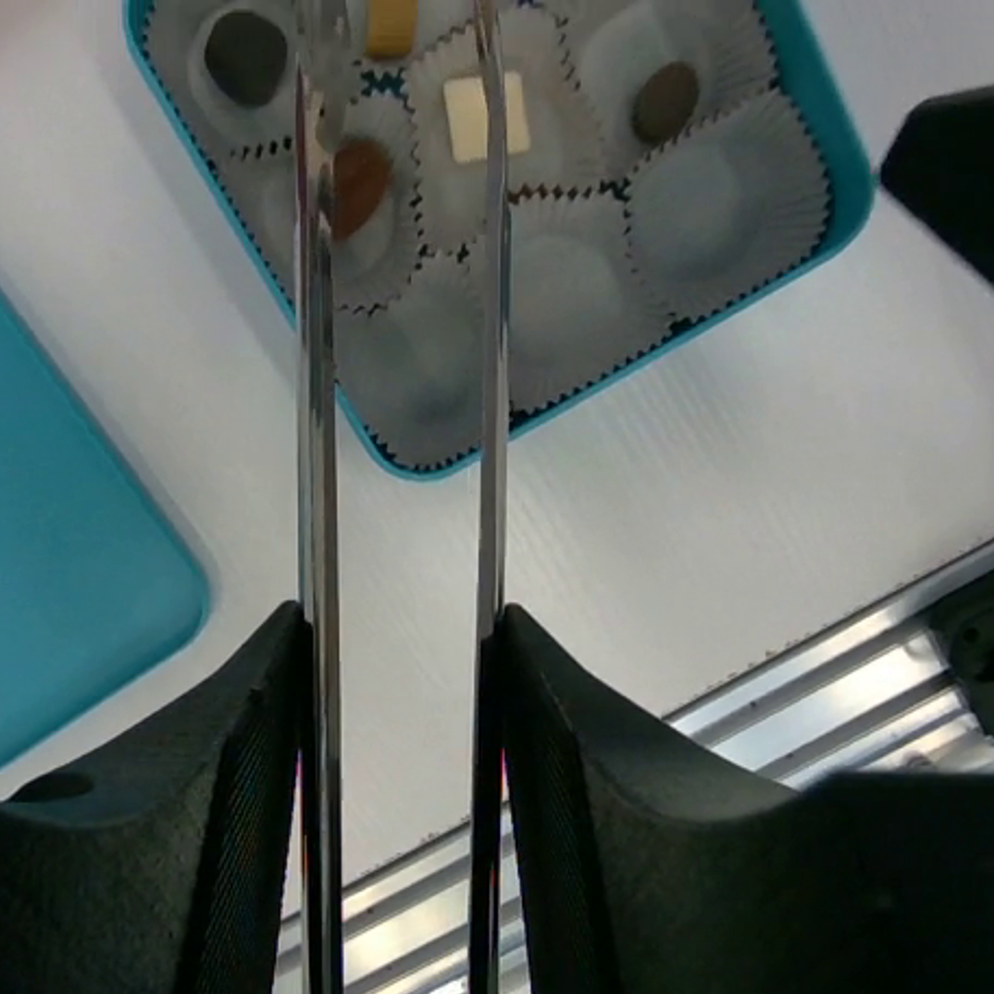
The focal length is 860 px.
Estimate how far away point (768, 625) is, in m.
0.35
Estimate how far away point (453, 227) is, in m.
0.30
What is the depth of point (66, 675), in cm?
35.6
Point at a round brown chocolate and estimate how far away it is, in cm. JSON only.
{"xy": [666, 103], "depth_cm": 29.7}
